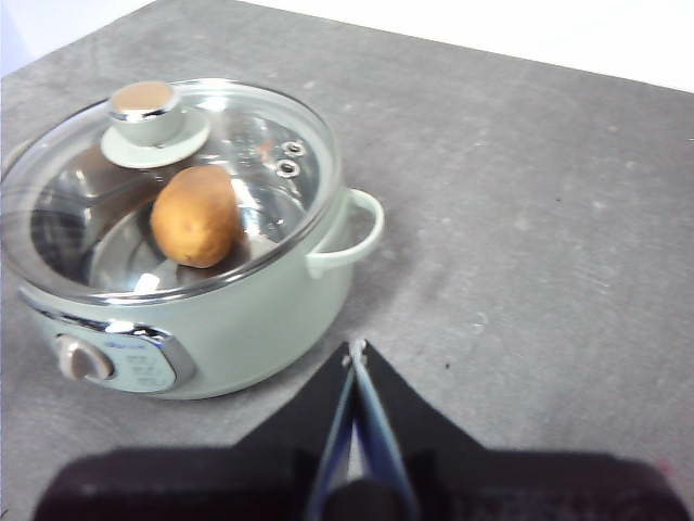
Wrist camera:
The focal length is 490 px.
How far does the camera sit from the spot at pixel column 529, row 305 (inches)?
~16.7 inches
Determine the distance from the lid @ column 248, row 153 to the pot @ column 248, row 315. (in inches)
~7.2 inches
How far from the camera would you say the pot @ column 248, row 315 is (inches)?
~12.0 inches
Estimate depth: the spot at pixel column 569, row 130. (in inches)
~23.2 inches
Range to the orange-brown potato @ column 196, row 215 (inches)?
~14.5 inches
